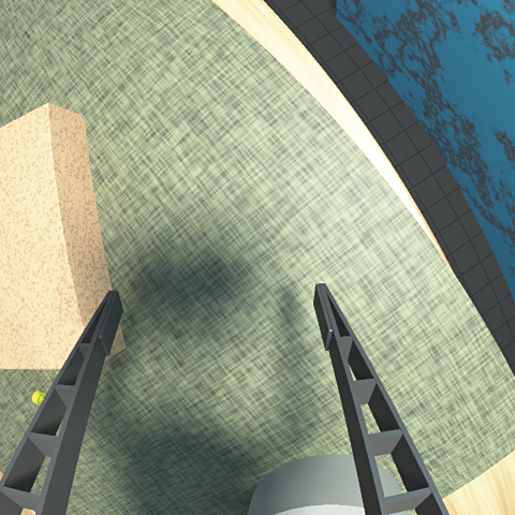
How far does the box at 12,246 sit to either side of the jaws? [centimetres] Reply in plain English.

About 12.6 cm to the left.

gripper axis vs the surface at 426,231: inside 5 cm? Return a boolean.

False

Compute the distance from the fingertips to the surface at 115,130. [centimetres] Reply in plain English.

Approximately 13.7 cm.

